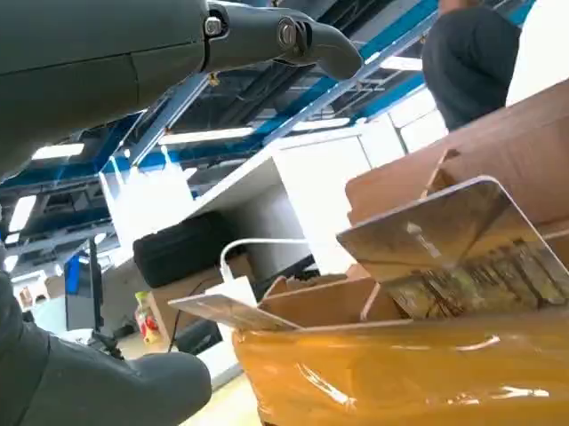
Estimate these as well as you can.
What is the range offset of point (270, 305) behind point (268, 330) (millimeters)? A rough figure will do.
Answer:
40
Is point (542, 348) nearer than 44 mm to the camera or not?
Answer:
Nope
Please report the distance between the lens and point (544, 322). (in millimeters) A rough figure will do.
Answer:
104
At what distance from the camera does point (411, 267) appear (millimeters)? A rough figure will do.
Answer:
116
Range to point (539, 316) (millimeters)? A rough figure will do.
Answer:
105
